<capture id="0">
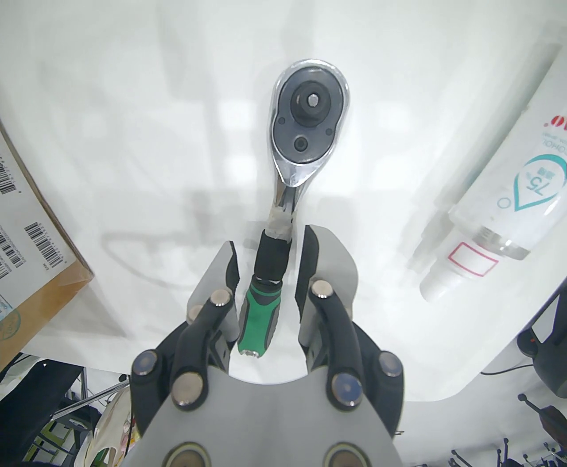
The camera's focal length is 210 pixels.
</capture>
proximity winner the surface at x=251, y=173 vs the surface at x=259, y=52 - The surface at x=259, y=52.
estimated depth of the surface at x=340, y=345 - 68 millimeters.
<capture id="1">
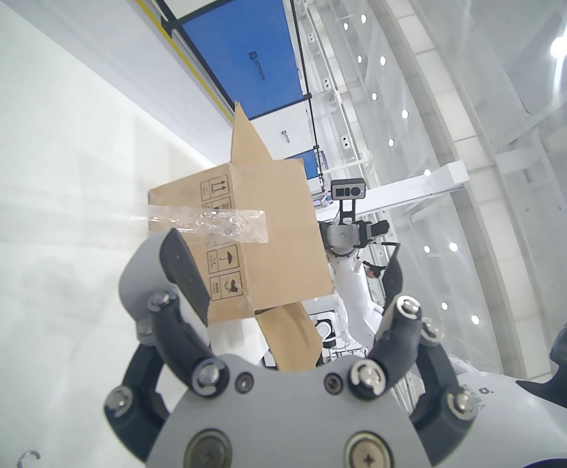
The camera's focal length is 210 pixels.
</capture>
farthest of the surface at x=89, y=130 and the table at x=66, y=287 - The surface at x=89, y=130.
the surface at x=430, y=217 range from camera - 6630 millimeters.
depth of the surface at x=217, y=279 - 300 millimeters.
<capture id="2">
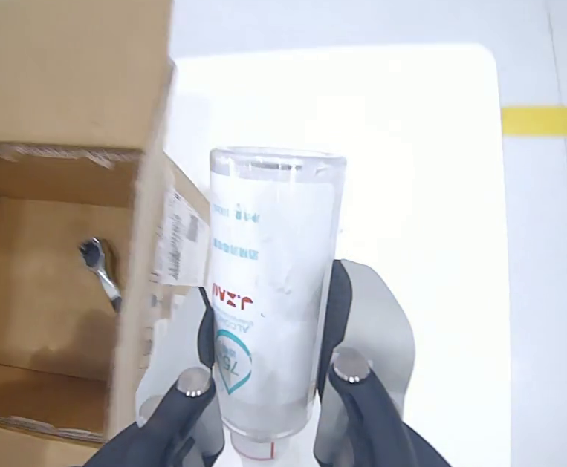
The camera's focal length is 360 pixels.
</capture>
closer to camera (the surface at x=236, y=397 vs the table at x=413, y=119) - The surface at x=236, y=397.
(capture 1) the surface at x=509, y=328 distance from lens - 5209 millimeters.
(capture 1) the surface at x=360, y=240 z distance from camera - 365 millimeters.
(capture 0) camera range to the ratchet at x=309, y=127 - 97 millimeters.
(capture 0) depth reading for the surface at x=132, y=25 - 89 millimeters.
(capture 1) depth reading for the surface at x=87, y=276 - 238 millimeters.
